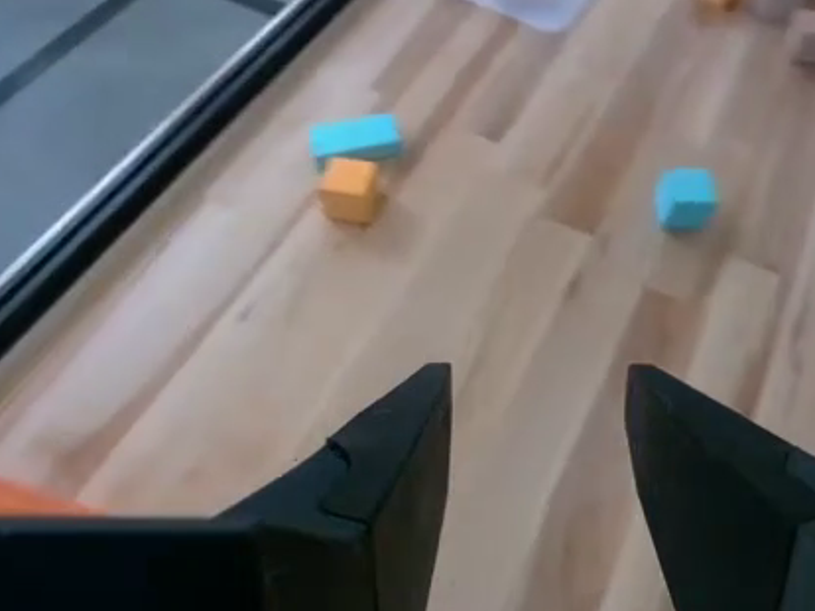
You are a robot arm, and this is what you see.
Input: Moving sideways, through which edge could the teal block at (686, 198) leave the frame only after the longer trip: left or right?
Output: left
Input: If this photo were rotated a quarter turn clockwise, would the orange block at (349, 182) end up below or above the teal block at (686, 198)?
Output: above
